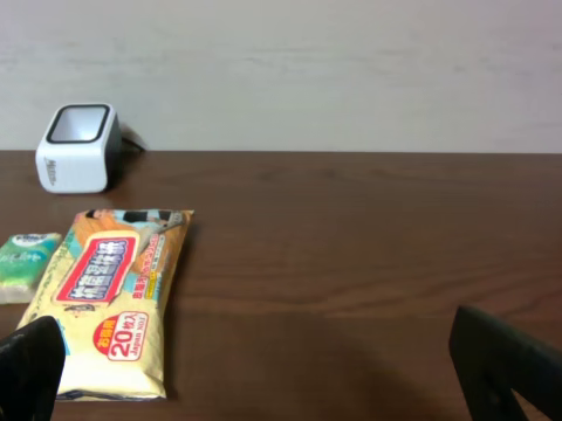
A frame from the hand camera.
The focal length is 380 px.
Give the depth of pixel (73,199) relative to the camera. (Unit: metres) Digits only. 0.466
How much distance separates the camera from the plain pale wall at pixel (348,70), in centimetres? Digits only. 55.5
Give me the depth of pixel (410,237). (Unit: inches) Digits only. 16.5
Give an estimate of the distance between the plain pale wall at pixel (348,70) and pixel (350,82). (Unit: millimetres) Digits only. 17
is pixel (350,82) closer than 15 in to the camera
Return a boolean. false
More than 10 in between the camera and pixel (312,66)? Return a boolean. true
